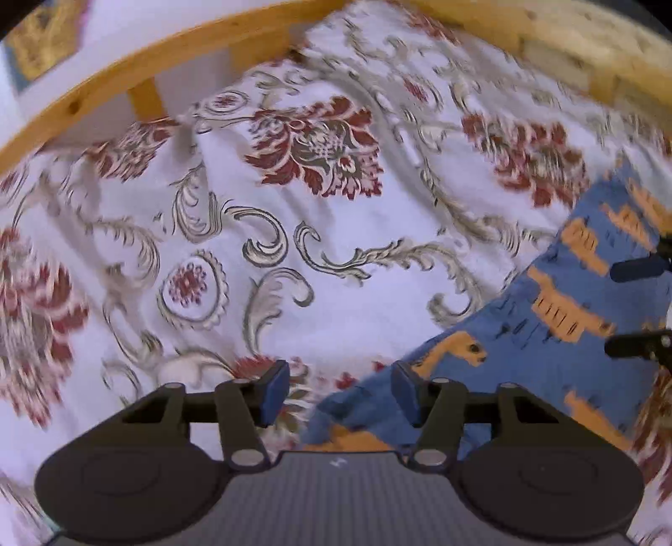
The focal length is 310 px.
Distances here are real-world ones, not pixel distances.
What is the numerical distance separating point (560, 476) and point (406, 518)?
32 millimetres

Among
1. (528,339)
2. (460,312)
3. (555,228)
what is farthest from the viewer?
(555,228)

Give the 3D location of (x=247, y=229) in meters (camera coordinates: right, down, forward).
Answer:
(-0.078, -0.051, 0.251)

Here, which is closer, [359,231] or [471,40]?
[359,231]

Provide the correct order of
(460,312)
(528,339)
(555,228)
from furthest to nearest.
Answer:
(555,228), (460,312), (528,339)

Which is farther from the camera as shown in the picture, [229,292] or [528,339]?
[229,292]

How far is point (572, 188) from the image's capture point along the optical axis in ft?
0.894

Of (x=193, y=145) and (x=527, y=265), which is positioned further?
(x=193, y=145)

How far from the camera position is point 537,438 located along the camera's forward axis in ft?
0.182

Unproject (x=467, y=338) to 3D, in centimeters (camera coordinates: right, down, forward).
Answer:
(8.3, 3.1, 19.0)

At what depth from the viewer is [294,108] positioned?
1.111 ft

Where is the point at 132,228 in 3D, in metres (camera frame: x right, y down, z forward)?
(-0.215, -0.065, 0.268)

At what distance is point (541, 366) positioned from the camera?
17.8cm

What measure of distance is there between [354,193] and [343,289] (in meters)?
0.106

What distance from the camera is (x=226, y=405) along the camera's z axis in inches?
3.26

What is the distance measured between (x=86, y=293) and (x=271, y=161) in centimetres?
21.8

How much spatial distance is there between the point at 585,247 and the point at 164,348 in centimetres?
38.0

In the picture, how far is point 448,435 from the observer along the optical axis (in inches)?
2.55

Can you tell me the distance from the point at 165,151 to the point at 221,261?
0.656 feet

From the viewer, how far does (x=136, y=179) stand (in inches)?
11.45

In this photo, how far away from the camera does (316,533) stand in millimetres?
38

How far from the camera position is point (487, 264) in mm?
237

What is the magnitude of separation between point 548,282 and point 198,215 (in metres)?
0.326
